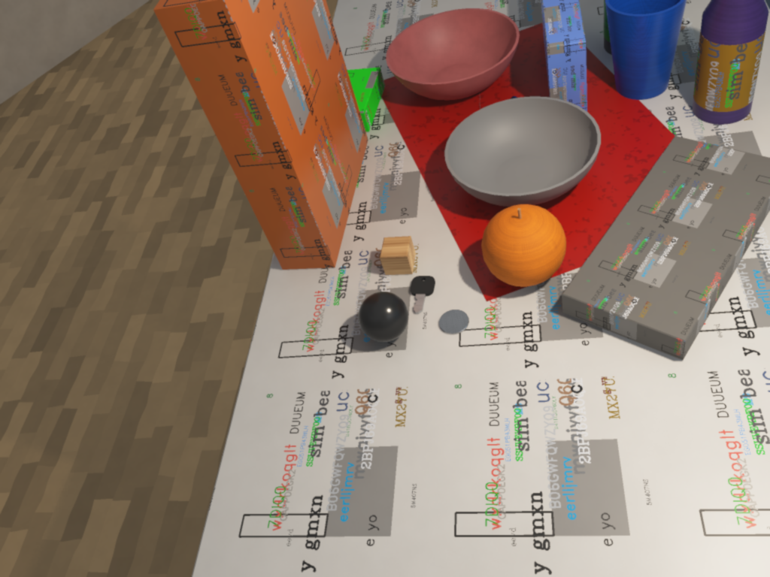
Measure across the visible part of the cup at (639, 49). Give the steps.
Physical span ≈ 6.0 cm
Endpoints: (611, 49), (675, 49)
Span in pixels = 675 - 611 = 64 px
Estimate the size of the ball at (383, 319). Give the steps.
Physical span ≈ 4.1 cm
Endpoints: (383, 291), (383, 341)
Span in pixels = 341 - 291 = 50 px
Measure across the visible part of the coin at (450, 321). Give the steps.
Physical span ≈ 2.5 cm
Endpoints: (439, 321), (468, 321)
Span in pixels = 468 - 439 = 29 px
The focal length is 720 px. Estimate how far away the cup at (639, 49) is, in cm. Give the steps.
Distance = focal length × physical span / span in pixels = 720 × 6.0 / 64 = 67.5 cm
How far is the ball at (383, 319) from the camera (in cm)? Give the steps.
Distance = focal length × physical span / span in pixels = 720 × 4.1 / 50 = 59.0 cm
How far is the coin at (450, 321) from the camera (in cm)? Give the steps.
Distance = focal length × physical span / span in pixels = 720 × 2.5 / 29 = 62.1 cm
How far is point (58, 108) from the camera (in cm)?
291.8
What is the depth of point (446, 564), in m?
0.483
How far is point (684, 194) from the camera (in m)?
0.615
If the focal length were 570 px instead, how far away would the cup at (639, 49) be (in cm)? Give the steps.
Distance = focal length × physical span / span in pixels = 570 × 6.0 / 64 = 53.4 cm
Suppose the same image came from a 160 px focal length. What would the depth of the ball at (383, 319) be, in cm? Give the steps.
Distance = focal length × physical span / span in pixels = 160 × 4.1 / 50 = 13.1 cm
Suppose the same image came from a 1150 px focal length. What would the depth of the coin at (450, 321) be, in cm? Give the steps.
Distance = focal length × physical span / span in pixels = 1150 × 2.5 / 29 = 99.1 cm
